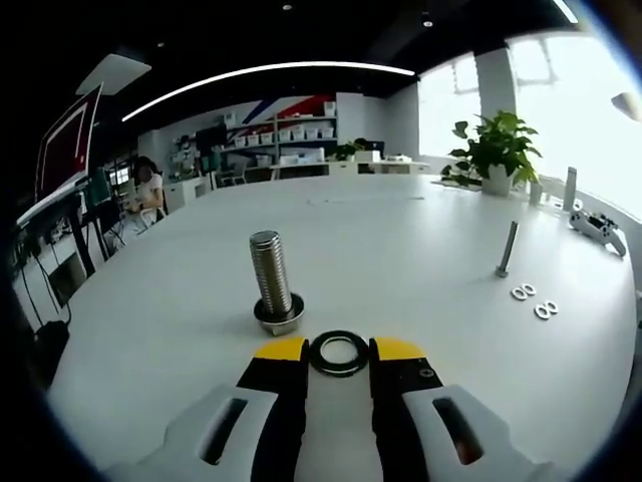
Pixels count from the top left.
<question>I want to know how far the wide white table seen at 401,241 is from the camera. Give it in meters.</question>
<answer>0.272 metres</answer>
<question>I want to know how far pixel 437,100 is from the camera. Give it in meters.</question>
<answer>3.084 metres</answer>
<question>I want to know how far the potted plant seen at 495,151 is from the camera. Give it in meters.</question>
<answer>0.525 metres</answer>
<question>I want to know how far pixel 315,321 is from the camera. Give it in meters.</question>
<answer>0.145 metres</answer>
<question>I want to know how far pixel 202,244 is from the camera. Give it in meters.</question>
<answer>0.288 metres</answer>
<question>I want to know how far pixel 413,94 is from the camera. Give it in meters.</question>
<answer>3.880 metres</answer>
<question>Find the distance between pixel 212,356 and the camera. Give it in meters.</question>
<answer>0.109 metres</answer>
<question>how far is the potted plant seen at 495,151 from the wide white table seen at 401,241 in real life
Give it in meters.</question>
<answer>0.625 metres</answer>
